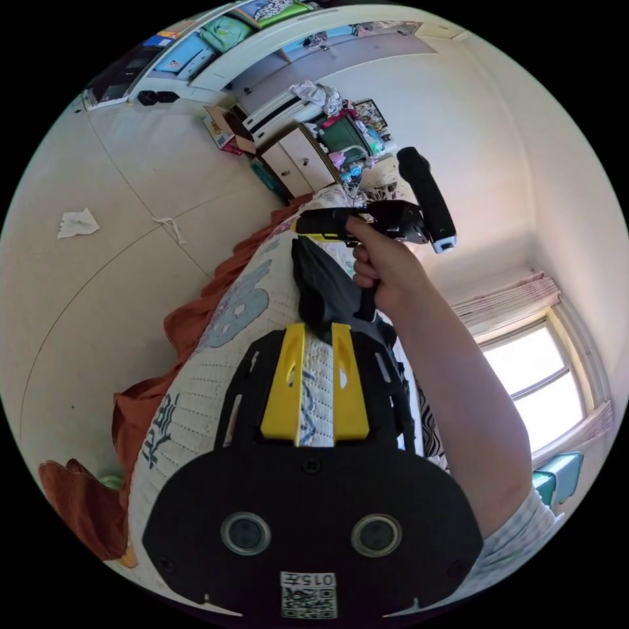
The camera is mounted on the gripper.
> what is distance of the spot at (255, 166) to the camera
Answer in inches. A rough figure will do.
42 inches.
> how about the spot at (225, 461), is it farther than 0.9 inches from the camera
Yes.
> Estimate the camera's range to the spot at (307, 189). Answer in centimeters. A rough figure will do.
121 centimeters.
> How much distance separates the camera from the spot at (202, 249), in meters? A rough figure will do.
0.62 meters.
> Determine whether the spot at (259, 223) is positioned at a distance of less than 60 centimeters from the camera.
No.
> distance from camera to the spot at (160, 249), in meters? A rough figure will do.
0.46 meters.
